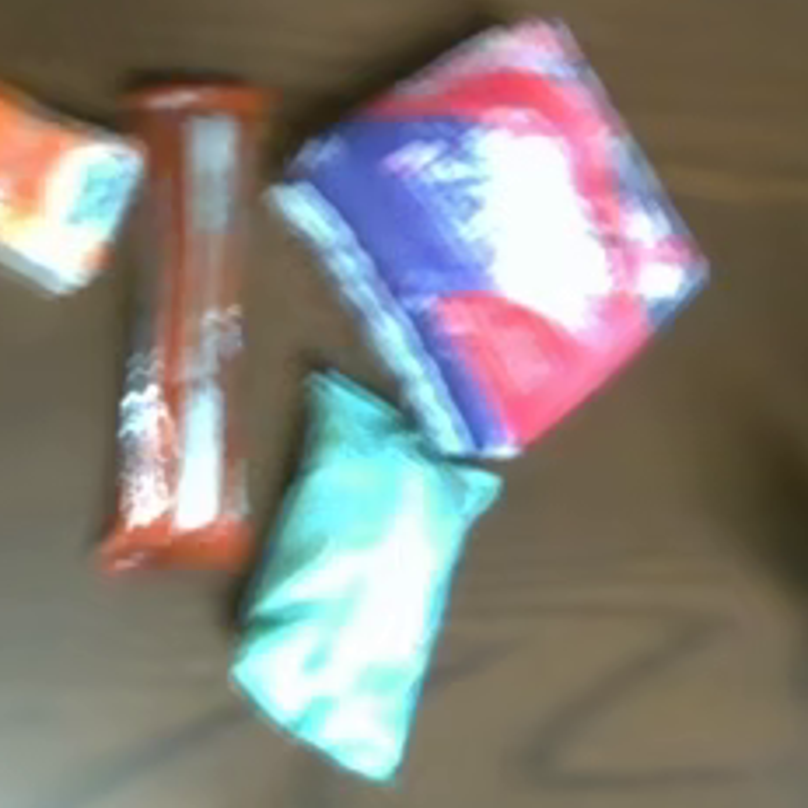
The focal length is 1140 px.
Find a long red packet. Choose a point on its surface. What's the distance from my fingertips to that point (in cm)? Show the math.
Where the fingertips would meet: at (280, 652), depth ~ 9.5 cm
Long red packet: at (180, 515), depth ~ 39.2 cm
Forward = object depth - fingertip depth = 39.2 - 9.5 = 29.7 cm
Right of the fingertips ~ -3.8 cm
Down from the fingertips ~ 5.8 cm
Straight-line distance = sqrt(forward**2 + right**2 + down**2) = sqrt(29.7**2 + (-3.8)**2 + 5.8**2) = 30.5 cm
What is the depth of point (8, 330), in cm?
40.3
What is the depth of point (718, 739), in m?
0.474
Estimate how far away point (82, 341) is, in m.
0.411
